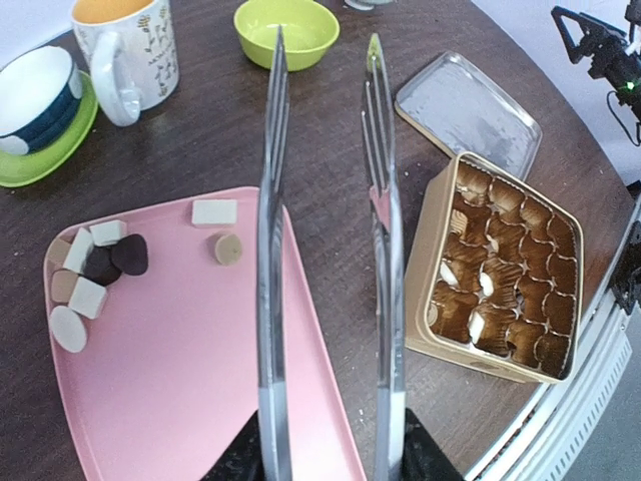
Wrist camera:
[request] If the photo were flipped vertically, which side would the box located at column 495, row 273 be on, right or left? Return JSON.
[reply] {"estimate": "right"}
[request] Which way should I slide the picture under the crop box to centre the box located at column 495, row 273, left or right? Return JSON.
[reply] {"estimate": "left"}
